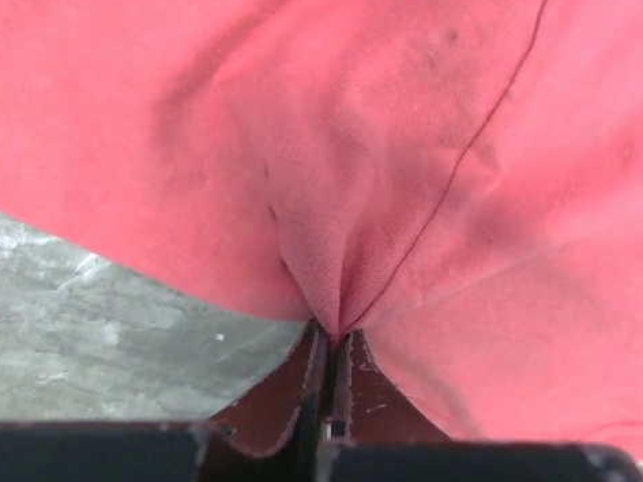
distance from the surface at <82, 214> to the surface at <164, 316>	4.1 centimeters
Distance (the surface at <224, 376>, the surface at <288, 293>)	3.8 centimeters
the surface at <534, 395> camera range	22.7 centimeters
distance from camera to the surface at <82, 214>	16.0 centimeters
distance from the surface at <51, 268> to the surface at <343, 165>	9.4 centimeters
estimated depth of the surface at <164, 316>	17.7 centimeters
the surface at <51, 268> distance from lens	16.5 centimeters
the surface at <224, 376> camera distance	18.9 centimeters
